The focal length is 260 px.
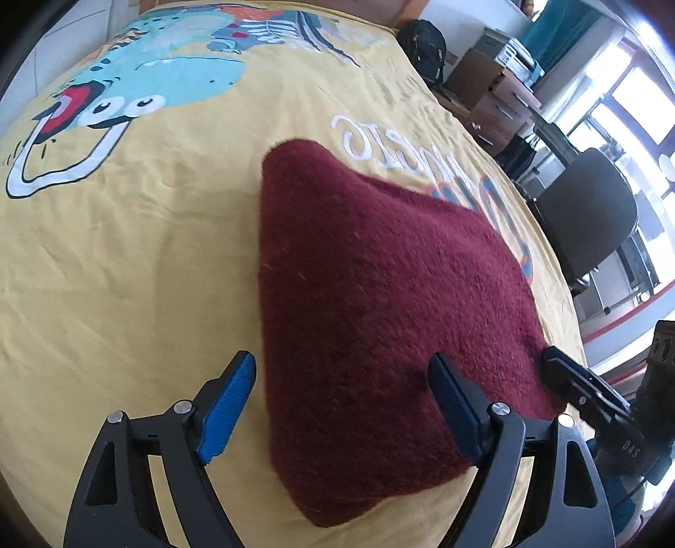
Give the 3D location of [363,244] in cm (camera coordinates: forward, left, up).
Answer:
(13.7, -1.3, 2.1)

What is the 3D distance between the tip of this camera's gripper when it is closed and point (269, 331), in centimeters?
4.1

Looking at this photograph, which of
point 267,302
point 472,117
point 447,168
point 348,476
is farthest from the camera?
point 472,117

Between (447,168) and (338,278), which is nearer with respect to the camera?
(338,278)

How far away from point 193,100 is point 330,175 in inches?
10.86

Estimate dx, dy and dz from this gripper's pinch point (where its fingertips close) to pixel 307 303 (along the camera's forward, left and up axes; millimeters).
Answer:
(2, 16, 24)

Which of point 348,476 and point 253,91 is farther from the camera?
point 253,91

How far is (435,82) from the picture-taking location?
1062 millimetres

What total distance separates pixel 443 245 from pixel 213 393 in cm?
15.3

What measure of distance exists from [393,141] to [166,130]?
314 millimetres

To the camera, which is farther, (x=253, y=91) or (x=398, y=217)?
(x=253, y=91)

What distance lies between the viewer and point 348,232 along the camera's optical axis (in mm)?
140

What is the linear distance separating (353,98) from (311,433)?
0.503 m

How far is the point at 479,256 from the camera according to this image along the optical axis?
17.4 centimetres

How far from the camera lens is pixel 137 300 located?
0.447ft

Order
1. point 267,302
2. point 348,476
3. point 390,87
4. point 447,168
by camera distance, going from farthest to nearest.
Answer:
point 390,87, point 447,168, point 267,302, point 348,476

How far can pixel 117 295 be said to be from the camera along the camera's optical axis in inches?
5.14

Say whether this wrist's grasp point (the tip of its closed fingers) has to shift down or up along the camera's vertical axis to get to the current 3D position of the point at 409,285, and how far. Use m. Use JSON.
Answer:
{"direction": "up", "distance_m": 0.033}

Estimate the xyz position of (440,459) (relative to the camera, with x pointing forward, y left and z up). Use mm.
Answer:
(98, -50, -87)

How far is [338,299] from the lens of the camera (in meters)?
0.128

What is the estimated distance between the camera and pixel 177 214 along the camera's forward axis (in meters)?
0.172

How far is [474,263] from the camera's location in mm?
164

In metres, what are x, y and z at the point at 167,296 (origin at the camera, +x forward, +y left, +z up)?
(0.147, 0.116, -0.009)

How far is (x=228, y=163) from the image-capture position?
0.688 ft

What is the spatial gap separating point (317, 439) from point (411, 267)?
0.337ft

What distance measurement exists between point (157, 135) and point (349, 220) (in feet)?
0.812

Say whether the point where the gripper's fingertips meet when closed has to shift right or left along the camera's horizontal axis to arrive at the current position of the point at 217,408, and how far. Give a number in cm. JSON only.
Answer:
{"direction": "left", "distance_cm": 4.1}
